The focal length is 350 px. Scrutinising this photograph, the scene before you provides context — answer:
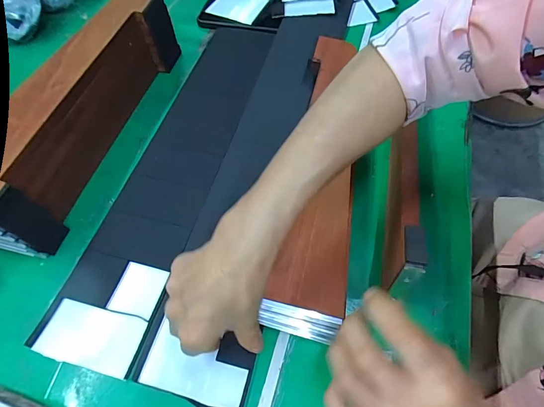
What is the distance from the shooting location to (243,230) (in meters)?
0.22

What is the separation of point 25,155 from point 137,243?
0.424 ft

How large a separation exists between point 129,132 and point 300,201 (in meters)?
0.31

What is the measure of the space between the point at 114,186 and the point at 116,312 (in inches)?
5.86

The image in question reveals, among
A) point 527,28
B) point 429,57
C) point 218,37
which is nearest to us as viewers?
point 527,28

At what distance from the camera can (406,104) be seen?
0.784 feet

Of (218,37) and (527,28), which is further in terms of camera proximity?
(218,37)

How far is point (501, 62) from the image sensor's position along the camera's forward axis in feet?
0.64

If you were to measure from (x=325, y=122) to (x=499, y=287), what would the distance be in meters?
0.33

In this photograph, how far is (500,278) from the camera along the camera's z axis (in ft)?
1.36

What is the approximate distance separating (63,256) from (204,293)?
0.21m

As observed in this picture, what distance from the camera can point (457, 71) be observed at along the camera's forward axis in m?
0.22

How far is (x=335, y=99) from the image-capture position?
0.24 meters

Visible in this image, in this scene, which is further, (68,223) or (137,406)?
(68,223)

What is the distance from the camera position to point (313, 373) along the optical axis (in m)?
0.29

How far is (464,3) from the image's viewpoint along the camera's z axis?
0.685 feet

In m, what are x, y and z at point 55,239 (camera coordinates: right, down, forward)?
(-0.226, 0.038, 0.362)

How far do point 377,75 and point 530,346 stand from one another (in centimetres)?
30.4

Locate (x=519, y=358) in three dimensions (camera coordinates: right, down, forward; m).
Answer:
(0.245, 0.154, 0.343)

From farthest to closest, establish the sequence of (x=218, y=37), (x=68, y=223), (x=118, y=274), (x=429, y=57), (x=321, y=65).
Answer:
(x=218, y=37), (x=321, y=65), (x=68, y=223), (x=118, y=274), (x=429, y=57)

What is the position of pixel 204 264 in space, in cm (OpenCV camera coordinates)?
(-4.7, 4.2, 23.9)

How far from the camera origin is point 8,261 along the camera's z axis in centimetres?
35.8

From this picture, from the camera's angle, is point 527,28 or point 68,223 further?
point 68,223
